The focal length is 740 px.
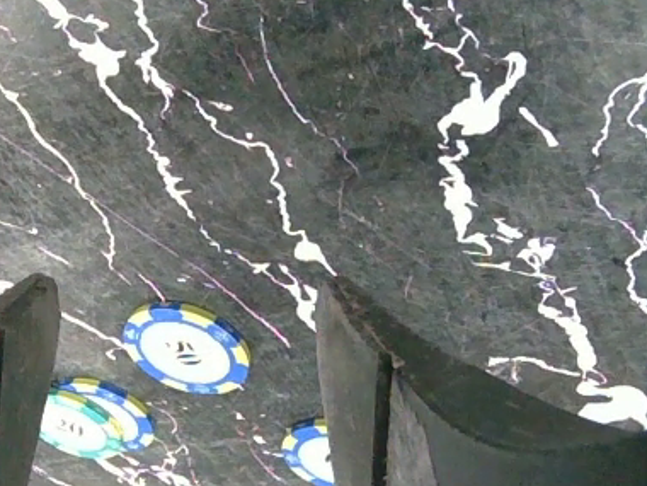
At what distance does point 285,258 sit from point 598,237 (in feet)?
0.238

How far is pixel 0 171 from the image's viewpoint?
187 millimetres

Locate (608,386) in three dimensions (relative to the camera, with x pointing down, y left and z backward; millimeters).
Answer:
(36, -72, -202)

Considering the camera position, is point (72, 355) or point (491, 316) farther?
point (72, 355)

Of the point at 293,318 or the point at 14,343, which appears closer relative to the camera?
the point at 14,343

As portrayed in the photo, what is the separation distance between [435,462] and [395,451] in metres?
0.015

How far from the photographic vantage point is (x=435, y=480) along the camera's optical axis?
0.235 feet

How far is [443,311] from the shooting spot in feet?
0.637

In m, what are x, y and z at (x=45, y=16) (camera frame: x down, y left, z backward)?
(-0.049, 0.061, -0.152)

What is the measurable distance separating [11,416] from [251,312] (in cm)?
10.2

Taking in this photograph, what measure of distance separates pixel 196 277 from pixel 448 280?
67 mm

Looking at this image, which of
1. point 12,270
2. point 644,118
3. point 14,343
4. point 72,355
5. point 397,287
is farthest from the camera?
point 72,355

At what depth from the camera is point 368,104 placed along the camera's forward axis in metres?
0.155

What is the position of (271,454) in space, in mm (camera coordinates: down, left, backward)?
(73, 19, -259)

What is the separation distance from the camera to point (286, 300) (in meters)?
0.202

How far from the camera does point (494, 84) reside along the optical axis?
0.484 feet

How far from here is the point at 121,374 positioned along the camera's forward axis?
0.796 ft

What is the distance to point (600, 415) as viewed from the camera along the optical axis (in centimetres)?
21.1

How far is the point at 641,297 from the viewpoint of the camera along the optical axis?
179 mm

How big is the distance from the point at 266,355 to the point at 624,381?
95 millimetres

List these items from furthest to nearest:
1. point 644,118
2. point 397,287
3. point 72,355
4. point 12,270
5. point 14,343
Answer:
1. point 72,355
2. point 12,270
3. point 397,287
4. point 644,118
5. point 14,343

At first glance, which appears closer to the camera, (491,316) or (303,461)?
(491,316)

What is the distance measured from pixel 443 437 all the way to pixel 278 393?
0.166 metres
